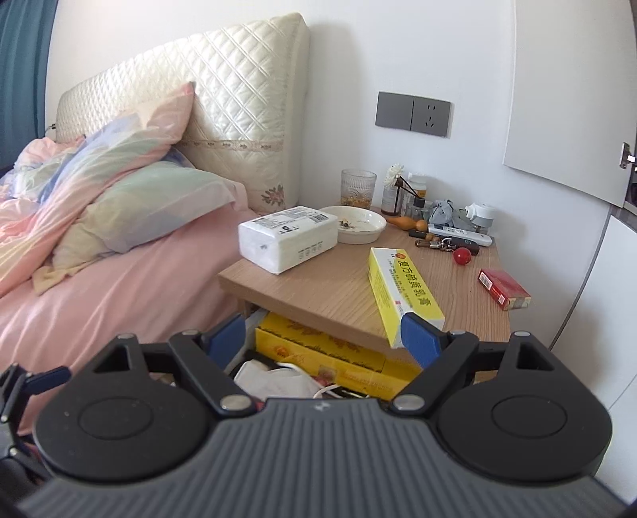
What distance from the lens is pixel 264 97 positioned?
1.972ft

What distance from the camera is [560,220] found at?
527 millimetres

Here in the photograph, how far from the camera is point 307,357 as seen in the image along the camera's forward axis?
36.2 cm

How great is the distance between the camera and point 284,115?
0.630 meters

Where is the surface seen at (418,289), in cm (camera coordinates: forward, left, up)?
(31.8, -10.6, -4.6)

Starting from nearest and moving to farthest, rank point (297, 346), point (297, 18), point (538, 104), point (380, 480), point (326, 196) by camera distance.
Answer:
1. point (380, 480)
2. point (297, 346)
3. point (538, 104)
4. point (297, 18)
5. point (326, 196)

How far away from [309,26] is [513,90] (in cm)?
51.4

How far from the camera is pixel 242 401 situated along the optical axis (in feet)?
0.186

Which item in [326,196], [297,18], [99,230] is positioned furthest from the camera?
[326,196]

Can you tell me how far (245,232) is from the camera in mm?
412

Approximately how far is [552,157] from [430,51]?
0.356 meters

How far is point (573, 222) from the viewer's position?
1.676ft

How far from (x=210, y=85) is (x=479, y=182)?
69.7cm

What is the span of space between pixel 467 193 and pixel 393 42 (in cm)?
39.1

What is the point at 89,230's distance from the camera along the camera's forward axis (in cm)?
39.6

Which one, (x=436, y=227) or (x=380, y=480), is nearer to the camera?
(x=380, y=480)

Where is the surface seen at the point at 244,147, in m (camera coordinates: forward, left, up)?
(0.650, 0.187, 0.236)

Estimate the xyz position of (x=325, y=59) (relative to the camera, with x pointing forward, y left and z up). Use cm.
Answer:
(62.7, -0.3, 46.5)

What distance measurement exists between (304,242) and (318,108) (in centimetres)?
43.6

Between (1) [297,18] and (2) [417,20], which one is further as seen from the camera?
(1) [297,18]

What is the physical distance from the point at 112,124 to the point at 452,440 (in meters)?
1.012

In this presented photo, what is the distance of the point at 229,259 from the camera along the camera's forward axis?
54.1cm

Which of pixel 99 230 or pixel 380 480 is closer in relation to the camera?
pixel 380 480
